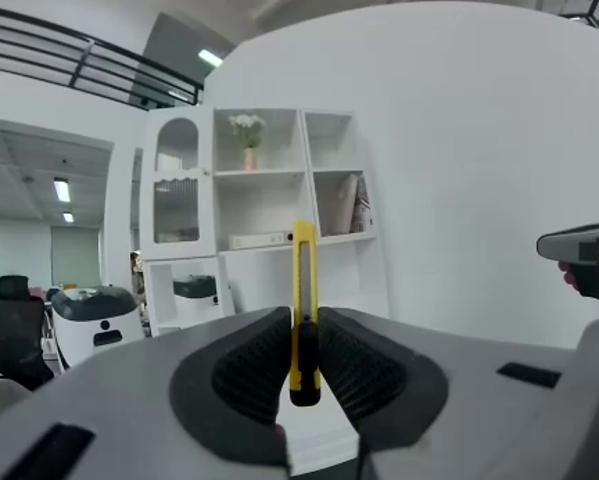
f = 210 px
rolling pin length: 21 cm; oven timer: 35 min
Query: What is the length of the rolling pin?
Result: 21 cm
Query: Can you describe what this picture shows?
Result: A gripper with black fingers holds a yellow utility knife upright in a bright indoor room, with a white shelf unit and a white wall behind it.
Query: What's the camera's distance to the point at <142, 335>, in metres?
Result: About 1.07m.
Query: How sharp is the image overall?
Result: Slightly soft and blurry
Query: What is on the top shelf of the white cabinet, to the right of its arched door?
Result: White flowers in a pink vase
